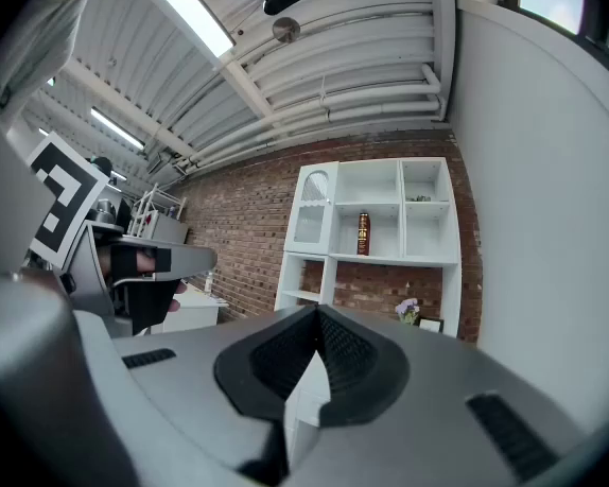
- Range to point (432, 213)? I need it in m. Leave out the unit.
= 0.80
- From the camera's point of view, which is nearer: the book at (363, 235) or point (259, 110)?
= book at (363, 235)
- distance from camera to point (227, 109)? I need it in m. Leave out the unit.
= 1.63
- Out of point (219, 250) and point (303, 92), which is closer in?
= point (303, 92)
